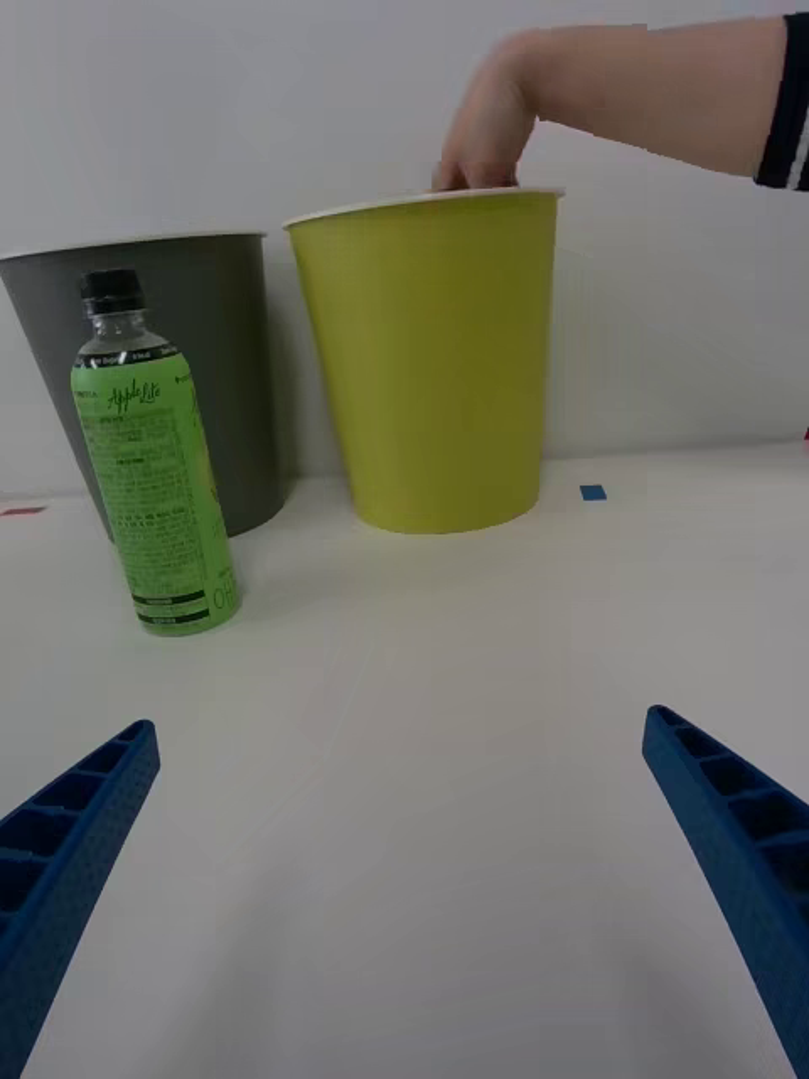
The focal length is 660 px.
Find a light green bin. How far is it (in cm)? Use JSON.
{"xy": [435, 363], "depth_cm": 45.0}
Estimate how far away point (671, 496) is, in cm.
53.2
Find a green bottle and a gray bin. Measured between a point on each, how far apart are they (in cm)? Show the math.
Green bottle: at (155, 476), depth ≈ 35.9 cm
Gray bin: at (245, 363), depth ≈ 51.3 cm
Difference in the image plane ≈ 10.4 cm
Depth difference = 51.3 − 35.9 = 15.4 cm
Straight-line distance = √(difference in the image plane² + depth difference²) = √(10.4² + 15.4²) = 18.6 cm
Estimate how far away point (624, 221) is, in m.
0.563
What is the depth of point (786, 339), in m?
0.599
